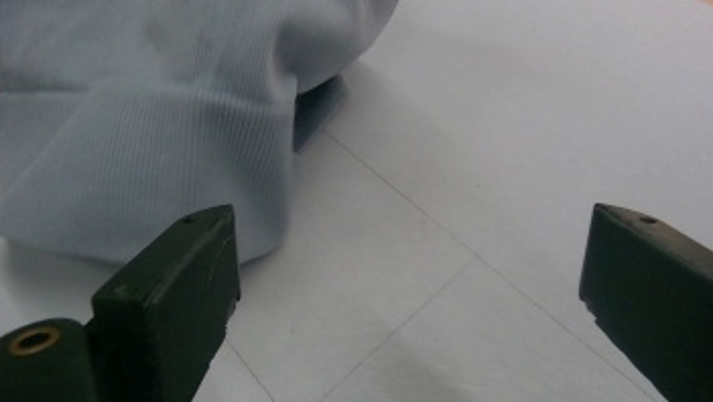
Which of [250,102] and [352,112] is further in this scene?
[352,112]

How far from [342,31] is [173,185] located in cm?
8.1

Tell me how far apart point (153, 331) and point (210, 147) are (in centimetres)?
10.1

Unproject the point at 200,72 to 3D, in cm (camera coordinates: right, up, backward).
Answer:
(-5.2, 4.3, -14.9)

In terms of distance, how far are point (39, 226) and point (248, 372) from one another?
0.286ft

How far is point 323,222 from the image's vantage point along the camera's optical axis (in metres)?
0.19

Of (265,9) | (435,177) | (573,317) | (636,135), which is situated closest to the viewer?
(265,9)

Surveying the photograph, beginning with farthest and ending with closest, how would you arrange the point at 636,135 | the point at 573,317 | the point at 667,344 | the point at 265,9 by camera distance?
the point at 636,135
the point at 573,317
the point at 265,9
the point at 667,344

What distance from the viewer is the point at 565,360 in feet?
0.51

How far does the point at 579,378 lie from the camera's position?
150 mm

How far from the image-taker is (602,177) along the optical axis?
0.21 m

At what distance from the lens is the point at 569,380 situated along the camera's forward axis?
0.492 ft

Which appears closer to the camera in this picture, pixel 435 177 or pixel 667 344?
pixel 667 344

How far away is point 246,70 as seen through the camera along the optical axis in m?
0.15

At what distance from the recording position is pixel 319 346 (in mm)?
155

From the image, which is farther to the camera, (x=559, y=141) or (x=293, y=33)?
(x=559, y=141)

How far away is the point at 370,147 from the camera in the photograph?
0.21 meters

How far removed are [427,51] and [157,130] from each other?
0.17m

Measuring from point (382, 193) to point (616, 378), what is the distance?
0.370ft

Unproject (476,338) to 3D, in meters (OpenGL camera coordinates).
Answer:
(0.044, -0.050, -0.159)

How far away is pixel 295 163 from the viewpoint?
0.678 feet

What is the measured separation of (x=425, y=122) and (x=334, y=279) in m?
0.10

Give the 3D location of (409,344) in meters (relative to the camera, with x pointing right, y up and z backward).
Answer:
(0.019, -0.051, -0.157)
